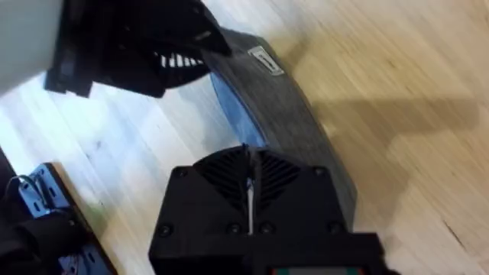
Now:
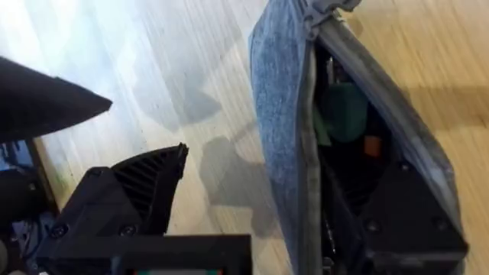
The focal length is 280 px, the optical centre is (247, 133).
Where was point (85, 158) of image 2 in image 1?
[110, 186]
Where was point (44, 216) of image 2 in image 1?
[86, 245]
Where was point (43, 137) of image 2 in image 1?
[72, 180]
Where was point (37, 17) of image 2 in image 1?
hidden
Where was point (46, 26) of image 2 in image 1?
hidden
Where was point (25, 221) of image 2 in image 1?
[71, 256]
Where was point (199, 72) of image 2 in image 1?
[184, 92]
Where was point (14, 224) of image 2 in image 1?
[61, 261]
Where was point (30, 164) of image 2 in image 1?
[67, 205]
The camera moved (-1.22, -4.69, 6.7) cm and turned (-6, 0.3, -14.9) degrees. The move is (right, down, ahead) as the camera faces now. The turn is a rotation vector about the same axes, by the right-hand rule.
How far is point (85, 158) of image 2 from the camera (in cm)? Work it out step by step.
Same point in image 1: (110, 186)
Lens distortion: small
Without the rotation = (110, 186) rotated by (6, -0.3, 14.9) degrees = (104, 120)
Shift in y = 120 - 158 = -38 px
Pixels from centre = 120 - 133 = -13 px
Depth = (focal length * move down - pixels from centre * move ahead) / shift = (280 * (-4.69) - (-13) * 6.7) / (-38) = (-1313.2 - (-87.1)) / (-38) = -1226.1 / (-38) = 32.3 cm
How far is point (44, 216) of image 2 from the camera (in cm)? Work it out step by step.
Same point in image 1: (86, 245)
Lens distortion: small
Without the rotation = (86, 245) rotated by (6, -0.3, 14.9) degrees = (69, 169)
Shift in y = 169 - 216 = -47 px
Pixels from centre = 169 - 133 = 36 px
Depth = (focal length * move down - pixels from centre * move ahead) / shift = (280 * (-4.69) - 36 * 6.7) / (-47) = (-1313.2 - 241.2) / (-47) = -1554.4 / (-47) = 33.1 cm
